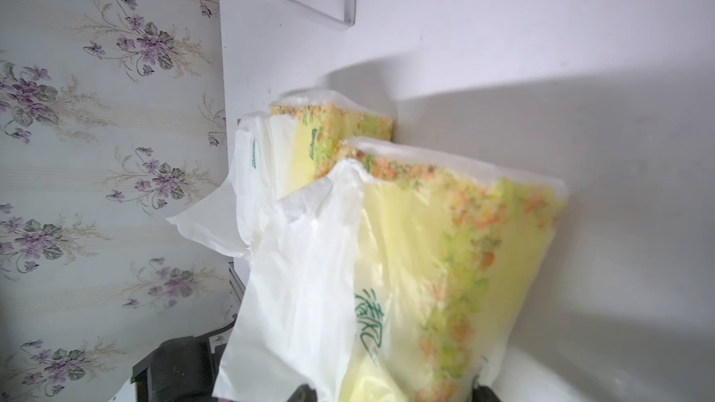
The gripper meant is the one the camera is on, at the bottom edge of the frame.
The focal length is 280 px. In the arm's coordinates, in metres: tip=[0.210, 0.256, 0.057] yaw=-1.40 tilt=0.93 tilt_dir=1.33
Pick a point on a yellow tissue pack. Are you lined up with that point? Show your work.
Yellow tissue pack: at (325, 123)
Where the gripper would land, going straight down: (482, 349)
Gap right in the picture ~ -0.064 m
Gap up in the picture ~ 0.098 m
Picture right, in the arm's axes = (cos(yaw), sin(yaw)) = (cos(-1.40), sin(-1.40)) = (0.170, -0.985)
Picture up, in the arm's axes = (-sin(yaw), cos(yaw)) = (0.985, 0.170)
Move = gap right * picture right + gap up * picture up = -0.064 * (0.170, -0.985) + 0.098 * (0.985, 0.170) = (0.086, 0.080) m
Target = tip + move = (0.210, 0.256) + (0.086, 0.080) = (0.296, 0.336) m
Length of the move = sqrt(0.086**2 + 0.080**2) = 0.117 m
Lined up (within 0.02 m)? 0.117 >= 0.02, so no
